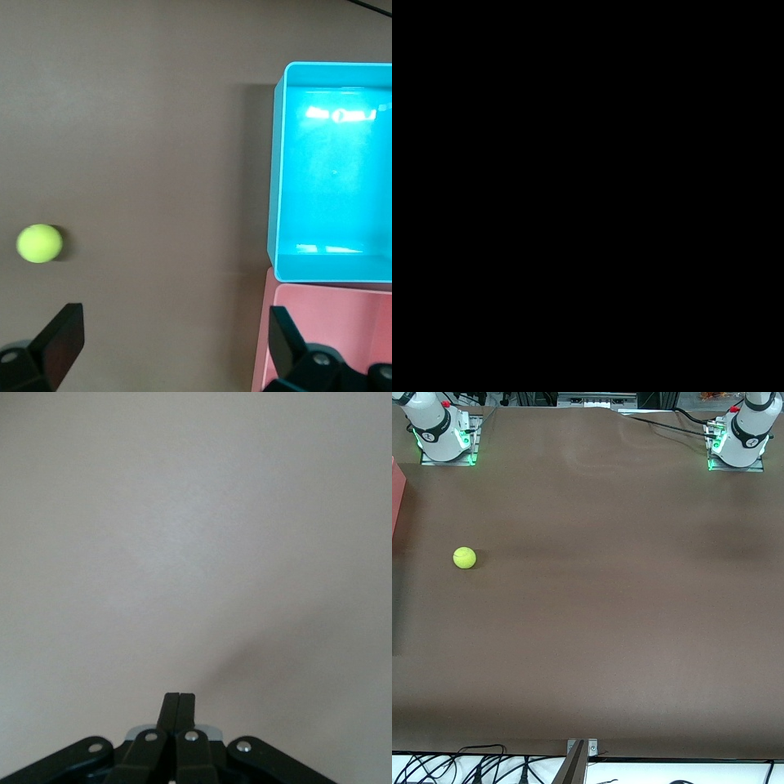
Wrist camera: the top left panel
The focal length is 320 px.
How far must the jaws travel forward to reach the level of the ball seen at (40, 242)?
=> That'd be 0.313 m.
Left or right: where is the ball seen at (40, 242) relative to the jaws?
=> My answer: left.
